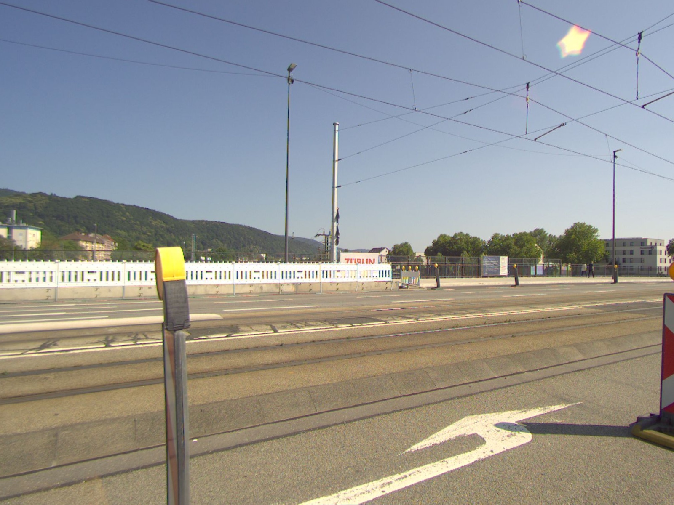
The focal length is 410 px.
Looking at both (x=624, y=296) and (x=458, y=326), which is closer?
(x=458, y=326)

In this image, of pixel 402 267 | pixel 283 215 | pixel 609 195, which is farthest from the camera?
pixel 609 195

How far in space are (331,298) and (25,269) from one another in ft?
36.3

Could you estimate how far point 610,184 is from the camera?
4008 cm

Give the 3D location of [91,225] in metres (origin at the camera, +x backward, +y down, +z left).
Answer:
(-19.25, -1.17, 11.05)

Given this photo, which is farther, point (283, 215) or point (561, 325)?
point (283, 215)

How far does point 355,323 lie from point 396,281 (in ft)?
64.3

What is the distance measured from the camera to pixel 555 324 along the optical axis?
8.03m

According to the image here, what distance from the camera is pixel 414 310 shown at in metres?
9.91

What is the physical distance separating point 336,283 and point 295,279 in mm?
2181

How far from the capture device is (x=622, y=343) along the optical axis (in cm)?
684

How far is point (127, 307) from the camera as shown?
1254 centimetres

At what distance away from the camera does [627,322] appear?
8141 mm

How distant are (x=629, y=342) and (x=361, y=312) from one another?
5.20m

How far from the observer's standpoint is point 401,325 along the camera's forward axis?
7672 mm

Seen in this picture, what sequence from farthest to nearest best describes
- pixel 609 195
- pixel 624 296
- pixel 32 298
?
pixel 609 195
pixel 32 298
pixel 624 296

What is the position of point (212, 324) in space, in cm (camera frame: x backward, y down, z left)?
(-791, 130, 233)

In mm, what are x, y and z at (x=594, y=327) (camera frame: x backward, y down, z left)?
(-7506, 1346, -4798)

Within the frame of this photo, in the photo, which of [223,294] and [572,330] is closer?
[572,330]

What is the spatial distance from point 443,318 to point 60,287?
14.4 meters

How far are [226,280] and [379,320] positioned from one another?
12202 mm

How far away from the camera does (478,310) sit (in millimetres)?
9844

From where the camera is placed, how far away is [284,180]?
24246mm
